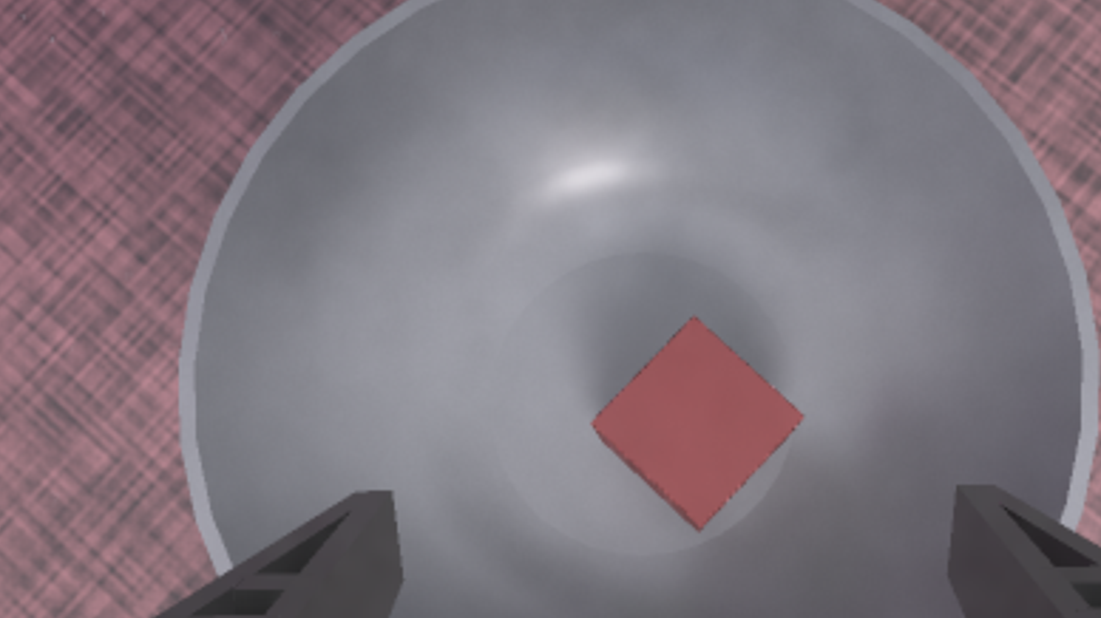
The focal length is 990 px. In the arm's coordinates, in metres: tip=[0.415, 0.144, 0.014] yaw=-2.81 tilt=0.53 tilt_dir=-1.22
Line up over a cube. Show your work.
Cube: pixel (696, 423)
Spot straight below the gripper: (676, 546)
Error right in the picture ≈ 0.005 m
Error up in the picture ≈ 0.023 m
Picture right, in the arm's axes = (cos(yaw), sin(yaw)) = (cos(-2.81), sin(-2.81)) = (-0.946, -0.326)
Picture up, in the arm's axes = (-sin(yaw), cos(yaw)) = (0.326, -0.946)
Move = error right × picture right + error up × picture up = 0.005 × (-0.946, -0.326) + 0.023 × (0.326, -0.946) = (0.003, -0.023) m
Goal = tip + move = (0.415, 0.144) + (0.003, -0.023) = (0.418, 0.121) m
Distance to move = √(0.003² + (-0.023)²) = 0.023 m
Lined up to begin with (within 0.02 m)? 0.023 ≥ 0.02, so no
